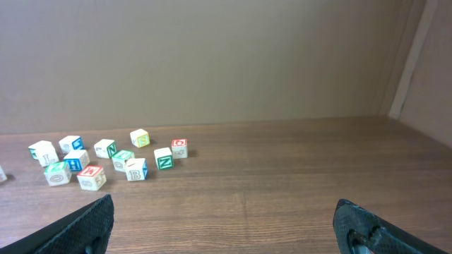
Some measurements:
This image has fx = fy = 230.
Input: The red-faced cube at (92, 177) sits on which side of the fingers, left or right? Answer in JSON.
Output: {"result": "left"}
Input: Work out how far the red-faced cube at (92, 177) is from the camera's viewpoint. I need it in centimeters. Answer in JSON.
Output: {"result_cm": 38.3}
